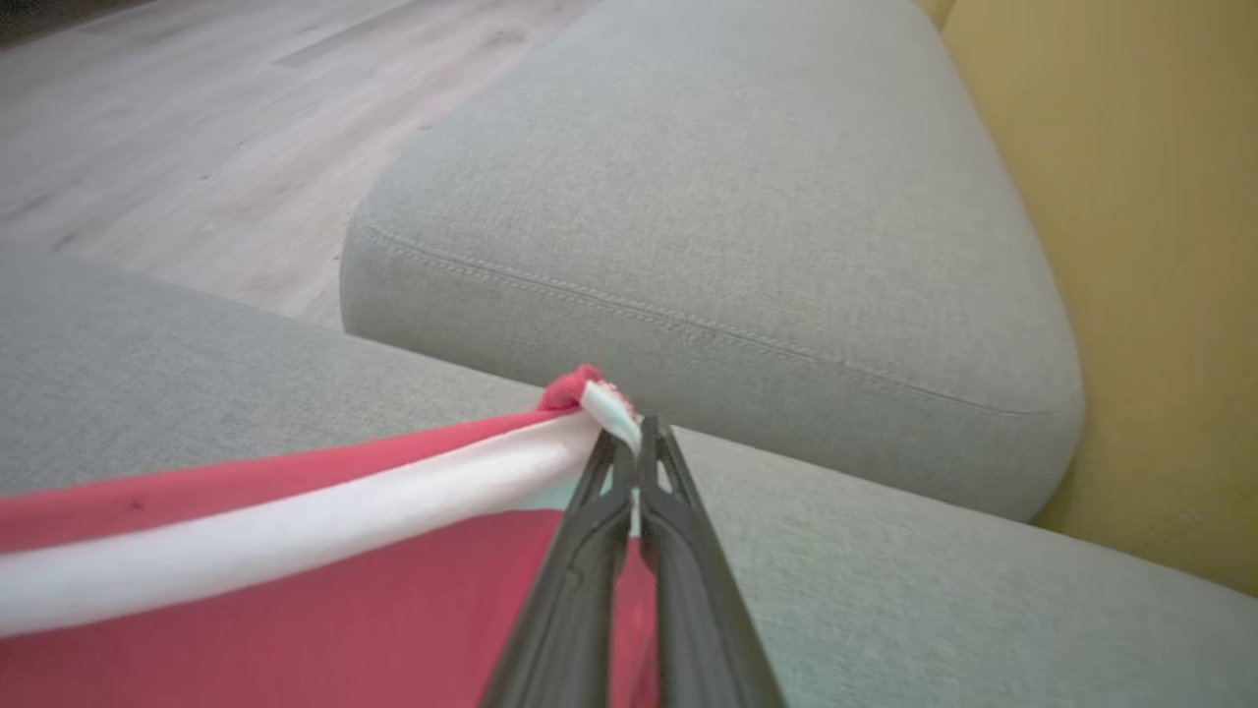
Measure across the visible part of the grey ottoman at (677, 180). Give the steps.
Real span ≈ 49.1 cm
Opposite edges: (451, 117), (1054, 287)
Span in pixels = sqrt((1054 - 451)^2 + (287 - 117)^2) = 627 px
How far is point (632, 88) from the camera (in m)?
0.424
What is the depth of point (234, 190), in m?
0.892
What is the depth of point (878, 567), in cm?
17.9
